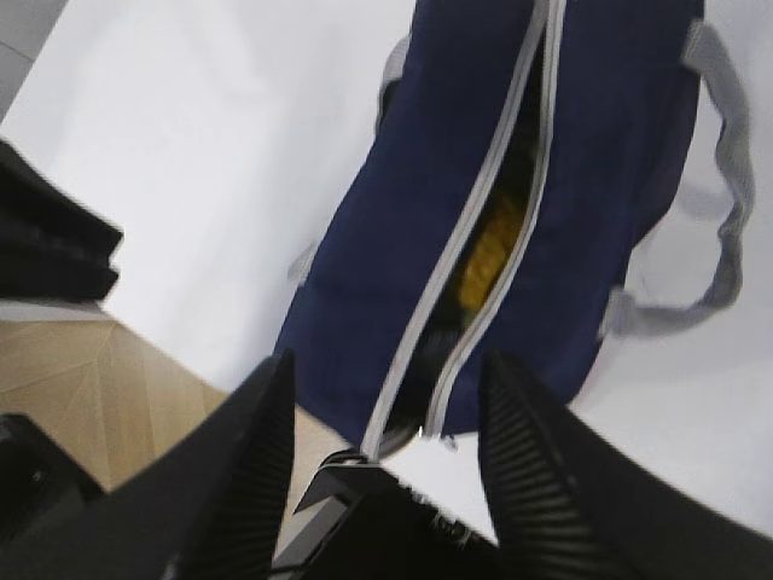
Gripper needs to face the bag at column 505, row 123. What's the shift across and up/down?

Right 5.3 centimetres, up 2.7 centimetres.

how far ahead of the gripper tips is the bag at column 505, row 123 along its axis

14.3 centimetres.

